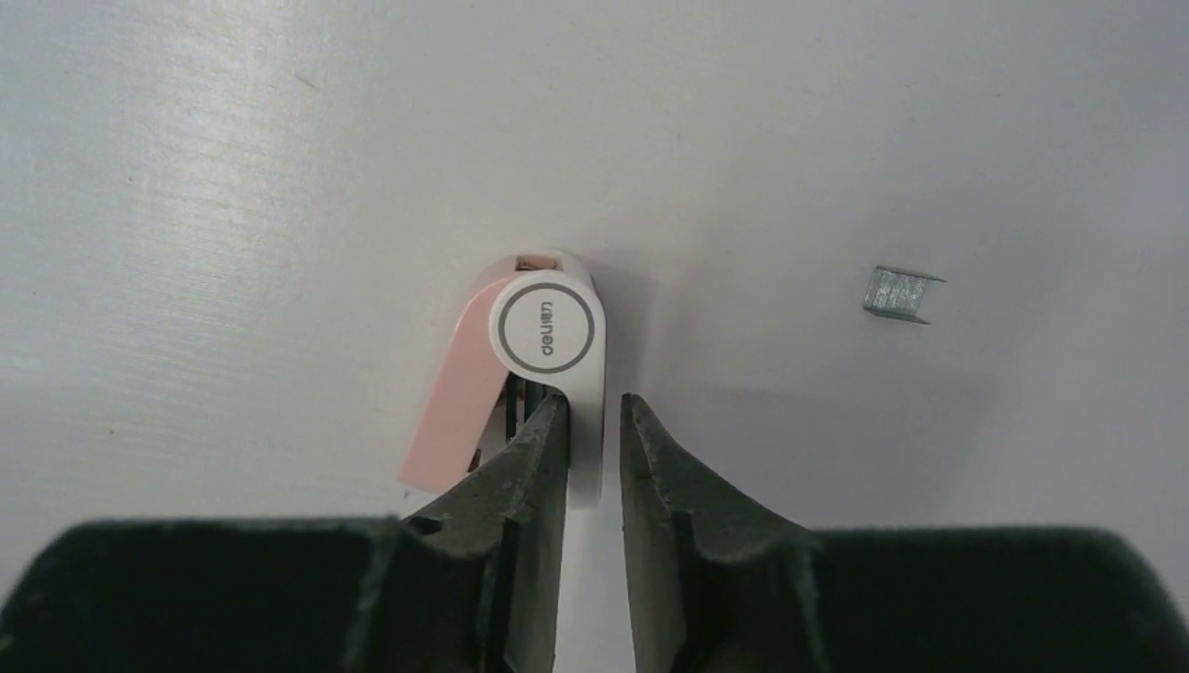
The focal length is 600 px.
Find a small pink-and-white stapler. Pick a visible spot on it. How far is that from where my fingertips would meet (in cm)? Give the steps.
Where the fingertips would meet: at (592, 406), depth ≈ 14.9 cm
Small pink-and-white stapler: at (530, 330), depth ≈ 12.7 cm
Forward = object depth - fingertip depth = 12.7 - 14.9 = -2.2 cm
Right of the fingertips ≈ -1.3 cm
Down from the fingertips ≈ -1.9 cm
Distance = √(forward² + right² + down²) = √((-2.2)² + (-1.3)² + (-1.9)²) = 3.2 cm
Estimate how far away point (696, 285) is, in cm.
16.0
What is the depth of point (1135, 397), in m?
0.19
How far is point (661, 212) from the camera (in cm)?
15.3
